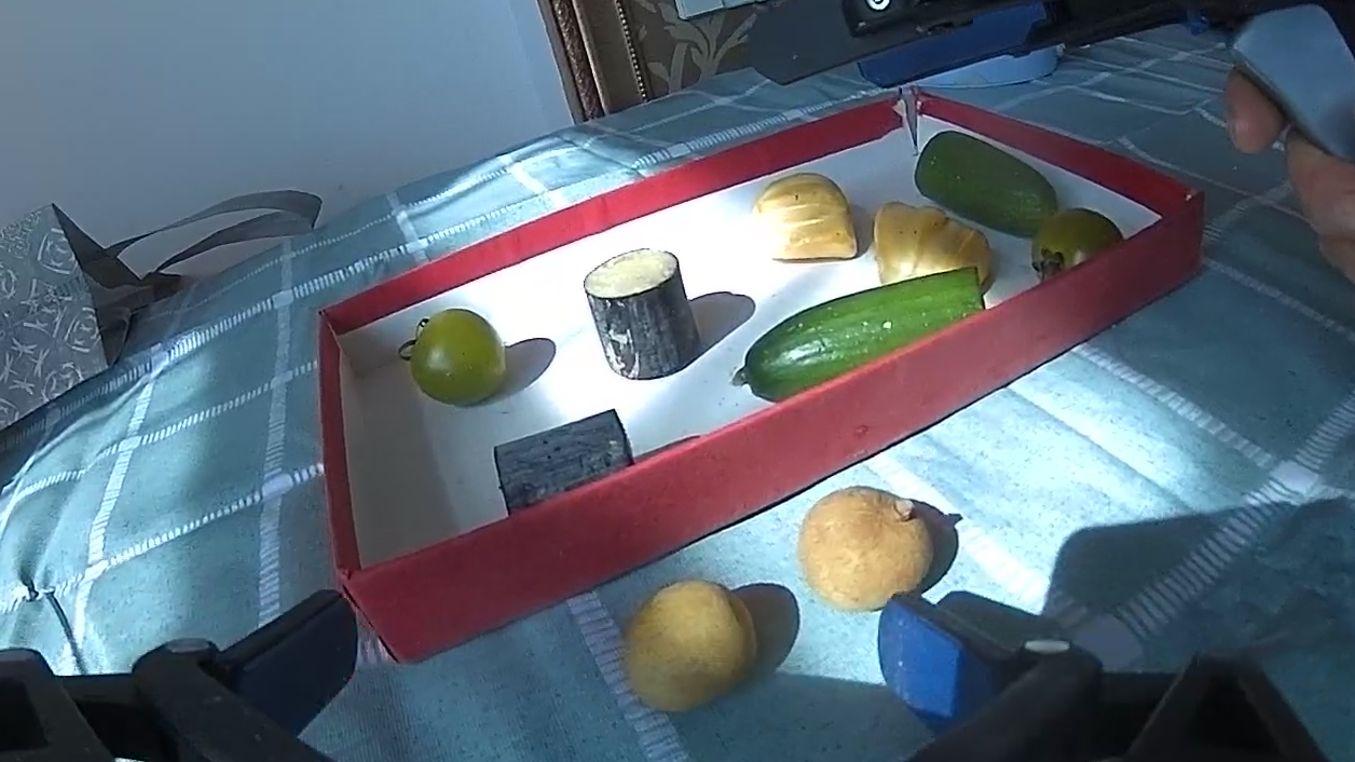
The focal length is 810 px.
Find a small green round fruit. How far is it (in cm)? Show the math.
Location: (456, 353)
Edges: (434, 315), (478, 403)
Size in the image = sqrt((478 - 434)**2 + (403 - 315)**2) = 98 px
Physical size ~ 3.5 cm
Distance = focal length * physical size / size in the image = 810 * 3.5 / 98 = 28.9 cm
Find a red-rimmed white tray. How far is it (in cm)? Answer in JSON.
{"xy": [432, 557], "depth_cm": 17.8}
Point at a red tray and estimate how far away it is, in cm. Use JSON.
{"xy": [486, 576], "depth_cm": 18.7}
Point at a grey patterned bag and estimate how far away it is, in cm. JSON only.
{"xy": [25, 313], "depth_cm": 41.4}
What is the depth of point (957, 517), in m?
0.191
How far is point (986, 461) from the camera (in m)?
0.205
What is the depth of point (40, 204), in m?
0.615
